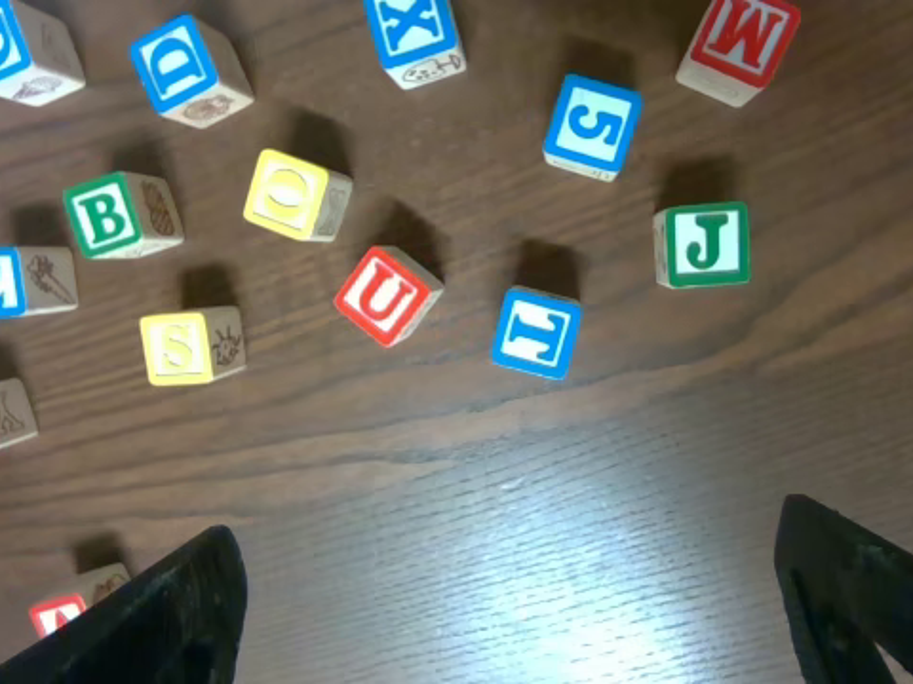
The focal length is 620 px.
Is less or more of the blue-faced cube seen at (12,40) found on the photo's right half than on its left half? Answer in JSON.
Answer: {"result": "less"}
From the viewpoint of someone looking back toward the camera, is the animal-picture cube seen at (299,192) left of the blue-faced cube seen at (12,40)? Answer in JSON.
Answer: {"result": "yes"}
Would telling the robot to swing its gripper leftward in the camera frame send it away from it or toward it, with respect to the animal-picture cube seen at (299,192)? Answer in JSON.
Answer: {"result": "toward it"}
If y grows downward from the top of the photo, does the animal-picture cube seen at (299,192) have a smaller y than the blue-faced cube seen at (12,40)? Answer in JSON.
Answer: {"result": "no"}
